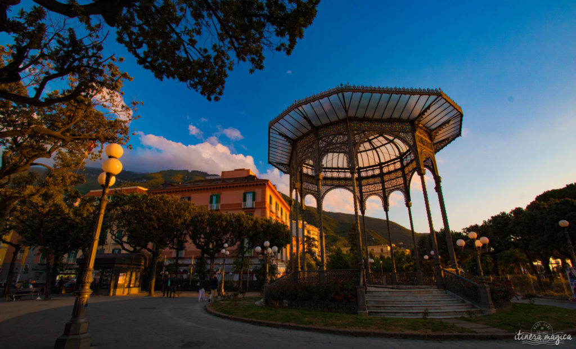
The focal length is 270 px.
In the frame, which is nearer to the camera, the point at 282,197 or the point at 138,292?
the point at 138,292

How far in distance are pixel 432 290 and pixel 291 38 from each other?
10.6 m

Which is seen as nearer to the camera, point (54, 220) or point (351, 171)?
point (351, 171)

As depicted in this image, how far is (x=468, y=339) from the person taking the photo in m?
5.91

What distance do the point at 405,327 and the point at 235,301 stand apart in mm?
6694

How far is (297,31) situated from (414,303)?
31.5 feet

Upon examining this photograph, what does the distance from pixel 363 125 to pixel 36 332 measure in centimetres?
1307

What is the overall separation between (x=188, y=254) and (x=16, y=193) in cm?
2215

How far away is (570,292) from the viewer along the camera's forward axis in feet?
49.4

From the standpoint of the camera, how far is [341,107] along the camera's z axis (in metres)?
12.3

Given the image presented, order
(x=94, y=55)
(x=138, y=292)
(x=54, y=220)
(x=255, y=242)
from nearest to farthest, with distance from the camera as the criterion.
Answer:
1. (x=94, y=55)
2. (x=54, y=220)
3. (x=138, y=292)
4. (x=255, y=242)

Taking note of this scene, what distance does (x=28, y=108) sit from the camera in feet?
28.2

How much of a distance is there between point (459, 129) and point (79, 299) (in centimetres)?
1669

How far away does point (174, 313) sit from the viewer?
1013cm

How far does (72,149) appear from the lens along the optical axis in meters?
10.3

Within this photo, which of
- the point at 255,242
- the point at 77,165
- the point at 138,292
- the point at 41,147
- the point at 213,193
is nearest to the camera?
the point at 41,147

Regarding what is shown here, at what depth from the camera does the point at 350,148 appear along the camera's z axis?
41.1 feet

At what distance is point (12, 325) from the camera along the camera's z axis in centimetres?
691

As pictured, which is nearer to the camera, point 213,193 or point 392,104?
point 392,104

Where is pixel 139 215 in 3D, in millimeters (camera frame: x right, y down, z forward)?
(-12329, 3379, 22312)

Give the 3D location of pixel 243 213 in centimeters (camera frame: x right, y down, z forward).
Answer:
(-458, 405, 2792)

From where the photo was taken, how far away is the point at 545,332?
6.09m

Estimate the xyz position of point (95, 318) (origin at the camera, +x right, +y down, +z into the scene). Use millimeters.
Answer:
(-5913, 4442, 8289)
